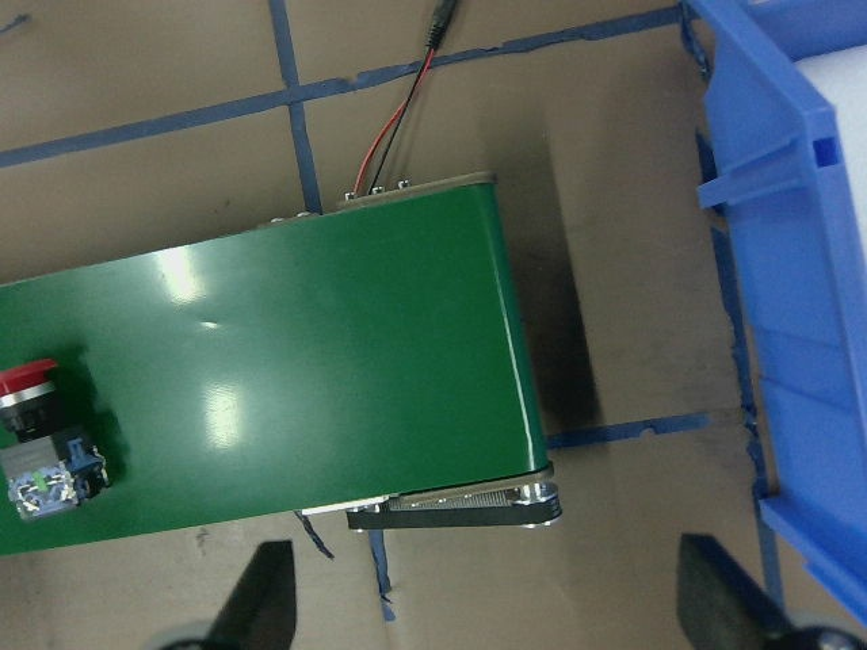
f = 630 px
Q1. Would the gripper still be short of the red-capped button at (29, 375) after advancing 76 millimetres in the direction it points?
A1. yes

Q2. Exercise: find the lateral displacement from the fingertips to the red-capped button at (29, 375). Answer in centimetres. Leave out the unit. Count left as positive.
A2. 22.7

